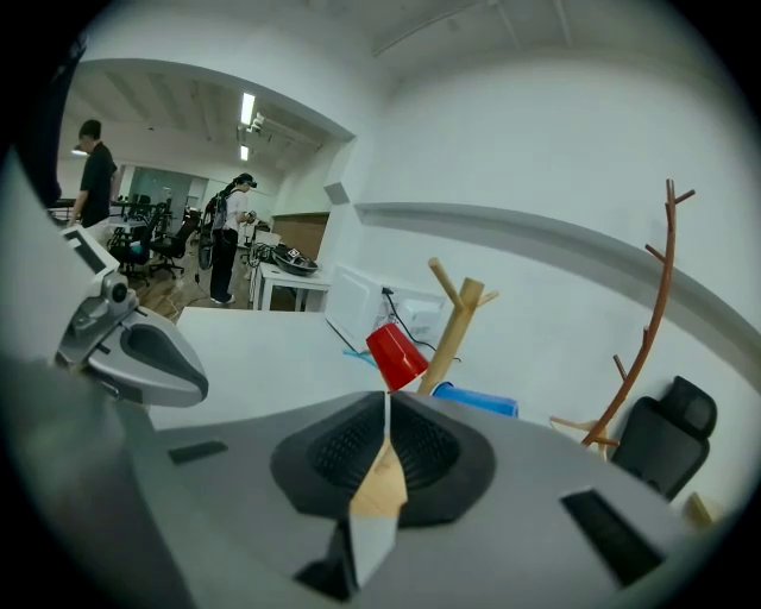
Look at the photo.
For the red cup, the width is 0.052 metres.
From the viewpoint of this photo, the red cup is 0.214 metres away.
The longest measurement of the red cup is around 0.073 metres.
